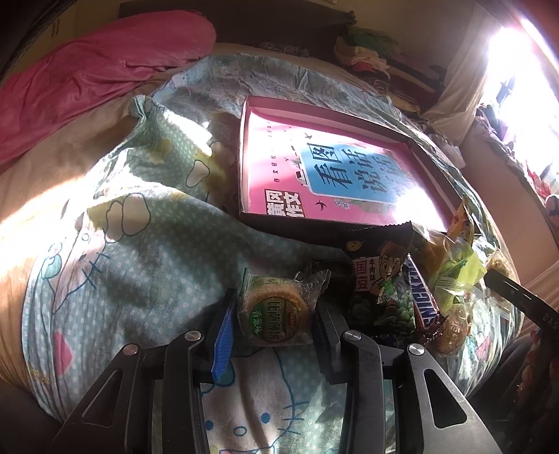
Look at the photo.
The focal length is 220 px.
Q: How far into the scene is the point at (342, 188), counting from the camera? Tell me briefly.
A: Seen from the camera, the point at (342, 188) lies at a depth of 20.8 centimeters.
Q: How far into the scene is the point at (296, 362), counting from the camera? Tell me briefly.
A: Seen from the camera, the point at (296, 362) lies at a depth of 11.2 centimeters.
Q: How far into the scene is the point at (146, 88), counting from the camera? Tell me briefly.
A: Seen from the camera, the point at (146, 88) lies at a depth of 33.6 centimeters.
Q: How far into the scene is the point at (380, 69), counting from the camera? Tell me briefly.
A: Seen from the camera, the point at (380, 69) lies at a depth of 108.3 centimeters.
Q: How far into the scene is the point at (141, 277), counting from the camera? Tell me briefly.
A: Seen from the camera, the point at (141, 277) lies at a depth of 11.2 centimeters.
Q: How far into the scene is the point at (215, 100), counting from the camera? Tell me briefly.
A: Seen from the camera, the point at (215, 100) lies at a depth of 27.3 centimeters.
